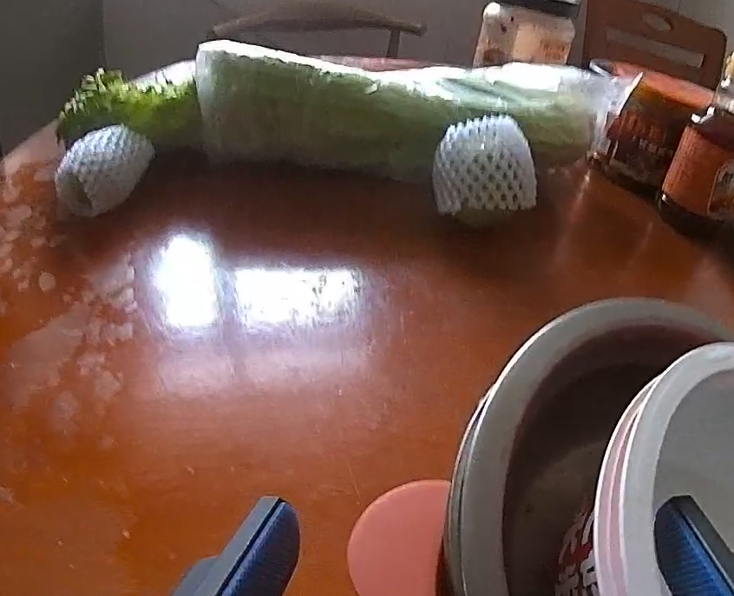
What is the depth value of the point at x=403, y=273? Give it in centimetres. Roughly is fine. about 29 cm
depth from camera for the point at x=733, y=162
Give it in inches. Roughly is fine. about 12 in
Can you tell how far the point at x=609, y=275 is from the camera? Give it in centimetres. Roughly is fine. about 31 cm
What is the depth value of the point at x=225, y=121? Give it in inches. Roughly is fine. about 13 in
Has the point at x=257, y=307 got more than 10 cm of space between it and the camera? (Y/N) Y
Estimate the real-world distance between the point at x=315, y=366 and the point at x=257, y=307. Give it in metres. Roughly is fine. about 0.05 m
